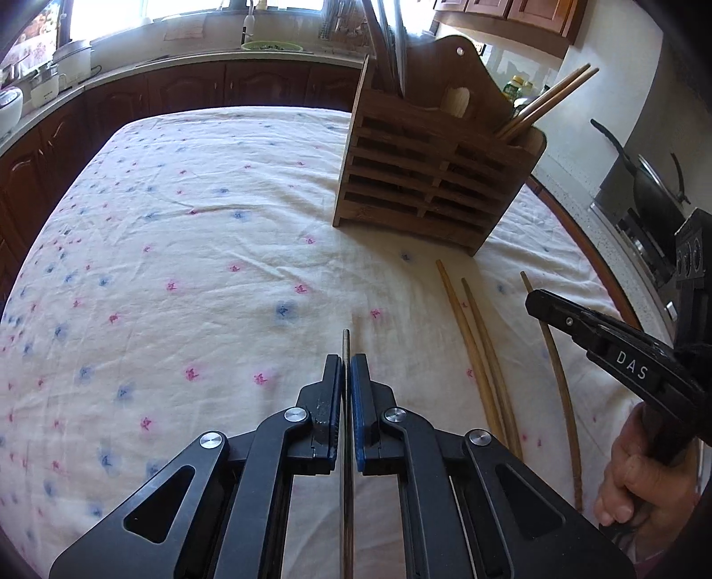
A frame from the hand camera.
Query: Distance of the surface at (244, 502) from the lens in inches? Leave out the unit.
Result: 1.6
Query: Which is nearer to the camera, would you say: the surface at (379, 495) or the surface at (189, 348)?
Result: surface at (379, 495)
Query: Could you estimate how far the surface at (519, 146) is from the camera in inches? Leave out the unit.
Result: 6.1
